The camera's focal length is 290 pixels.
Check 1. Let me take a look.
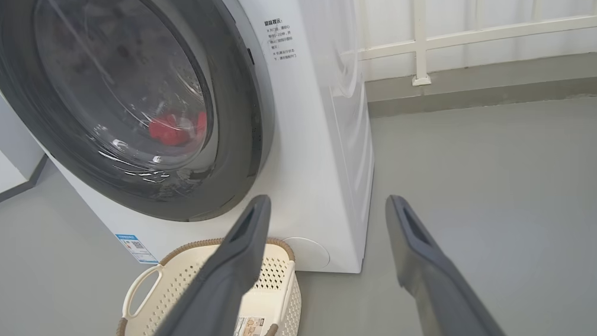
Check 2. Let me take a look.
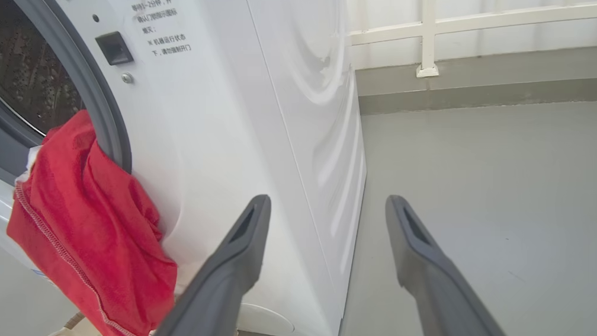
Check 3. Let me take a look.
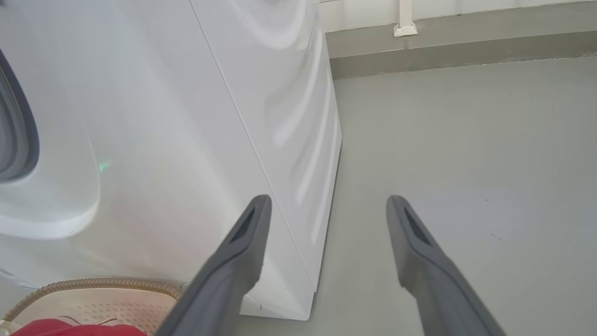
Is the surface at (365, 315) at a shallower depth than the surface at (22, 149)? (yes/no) no
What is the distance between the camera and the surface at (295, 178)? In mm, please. about 346 millimetres
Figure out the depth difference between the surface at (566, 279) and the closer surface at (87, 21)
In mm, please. about 213 millimetres
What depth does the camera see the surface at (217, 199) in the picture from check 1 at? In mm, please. about 455 millimetres
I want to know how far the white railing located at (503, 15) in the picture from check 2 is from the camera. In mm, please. about 744 millimetres
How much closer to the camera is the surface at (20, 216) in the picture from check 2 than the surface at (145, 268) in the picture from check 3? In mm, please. 59 millimetres
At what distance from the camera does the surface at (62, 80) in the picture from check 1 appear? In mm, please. about 481 millimetres
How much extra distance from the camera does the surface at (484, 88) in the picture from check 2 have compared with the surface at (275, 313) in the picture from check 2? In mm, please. about 412 millimetres
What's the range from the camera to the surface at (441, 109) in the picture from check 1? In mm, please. about 1026 millimetres
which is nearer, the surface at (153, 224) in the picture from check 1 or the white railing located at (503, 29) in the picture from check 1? the surface at (153, 224) in the picture from check 1
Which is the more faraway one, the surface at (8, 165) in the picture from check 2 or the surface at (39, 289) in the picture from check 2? the surface at (39, 289) in the picture from check 2
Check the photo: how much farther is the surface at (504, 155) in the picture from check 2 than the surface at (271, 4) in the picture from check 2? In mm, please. about 438 millimetres
